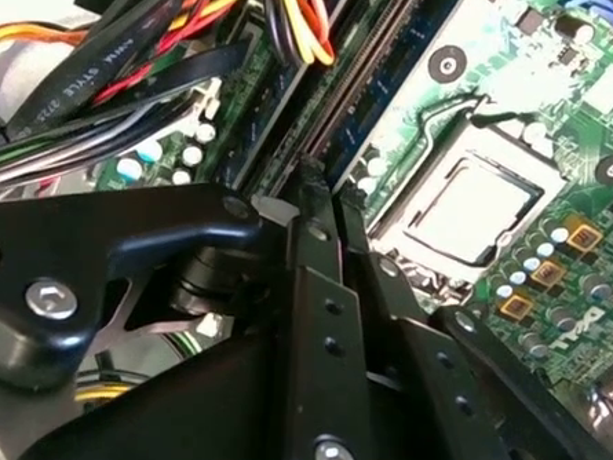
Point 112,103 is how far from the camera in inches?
4.4
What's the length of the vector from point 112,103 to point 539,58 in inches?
5.0
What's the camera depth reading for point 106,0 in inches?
4.4
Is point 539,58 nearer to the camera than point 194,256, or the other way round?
point 194,256
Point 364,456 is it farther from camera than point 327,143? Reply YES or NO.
NO
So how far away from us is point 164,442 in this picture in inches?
2.5
